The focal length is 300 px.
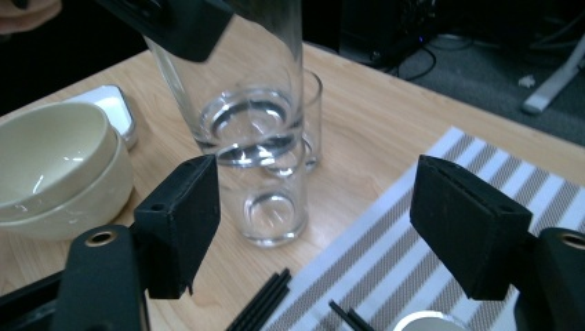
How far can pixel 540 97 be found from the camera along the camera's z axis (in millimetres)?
1208

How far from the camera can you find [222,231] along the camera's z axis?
0.884 feet

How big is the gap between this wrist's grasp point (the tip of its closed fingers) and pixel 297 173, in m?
0.08

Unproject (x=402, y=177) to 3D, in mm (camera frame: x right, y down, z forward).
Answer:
(105, 11, 285)

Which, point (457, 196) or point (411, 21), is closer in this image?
point (457, 196)

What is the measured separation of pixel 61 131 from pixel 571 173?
476 mm

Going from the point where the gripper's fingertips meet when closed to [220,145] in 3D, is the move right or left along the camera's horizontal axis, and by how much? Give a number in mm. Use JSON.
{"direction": "left", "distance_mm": 46}

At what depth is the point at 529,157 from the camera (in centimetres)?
28.1

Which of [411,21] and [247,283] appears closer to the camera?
[247,283]

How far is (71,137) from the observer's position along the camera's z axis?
0.29 m

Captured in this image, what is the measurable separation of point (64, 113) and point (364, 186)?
0.30 m

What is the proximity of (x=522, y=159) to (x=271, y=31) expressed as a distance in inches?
11.10

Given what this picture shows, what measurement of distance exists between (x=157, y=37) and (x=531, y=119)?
1.47 meters

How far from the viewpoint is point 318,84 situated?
26.0cm

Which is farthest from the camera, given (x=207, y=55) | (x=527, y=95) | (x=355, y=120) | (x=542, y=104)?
(x=527, y=95)

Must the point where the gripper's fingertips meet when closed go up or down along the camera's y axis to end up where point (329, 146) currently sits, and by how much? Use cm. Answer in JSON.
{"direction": "up", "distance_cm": 2.7}

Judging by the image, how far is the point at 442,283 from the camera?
21.6 centimetres

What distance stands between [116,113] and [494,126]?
0.46 metres

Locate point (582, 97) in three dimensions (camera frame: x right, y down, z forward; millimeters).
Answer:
(1198, -281, 1226)

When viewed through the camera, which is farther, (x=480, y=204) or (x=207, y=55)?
(x=207, y=55)

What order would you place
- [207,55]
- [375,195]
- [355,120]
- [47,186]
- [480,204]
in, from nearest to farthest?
[480,204], [207,55], [47,186], [375,195], [355,120]

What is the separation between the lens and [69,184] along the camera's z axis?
22.2 centimetres

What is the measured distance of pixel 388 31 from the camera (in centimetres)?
139.4

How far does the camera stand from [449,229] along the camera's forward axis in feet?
0.25

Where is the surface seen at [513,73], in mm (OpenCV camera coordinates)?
(1038, -428, 1387)

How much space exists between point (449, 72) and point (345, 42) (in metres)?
0.53

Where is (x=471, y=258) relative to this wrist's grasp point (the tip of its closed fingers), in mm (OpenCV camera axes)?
(32, 15, -44)
